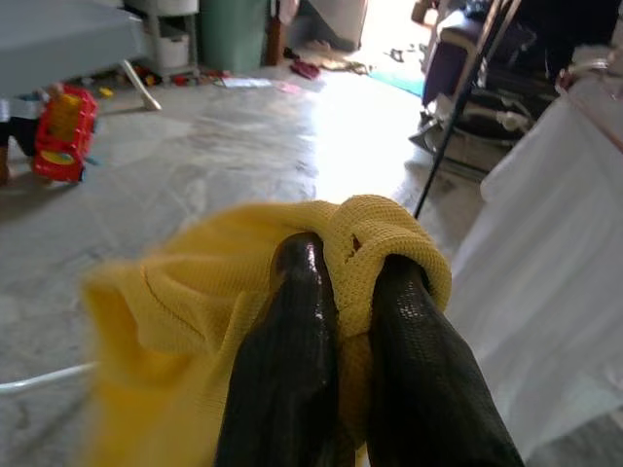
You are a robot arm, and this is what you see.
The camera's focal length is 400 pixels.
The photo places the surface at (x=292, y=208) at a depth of 103 mm.
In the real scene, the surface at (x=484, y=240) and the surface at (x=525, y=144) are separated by 221 mm, point to point.
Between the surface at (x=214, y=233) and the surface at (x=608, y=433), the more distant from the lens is the surface at (x=608, y=433).
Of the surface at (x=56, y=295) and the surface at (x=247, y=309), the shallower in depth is the surface at (x=247, y=309).
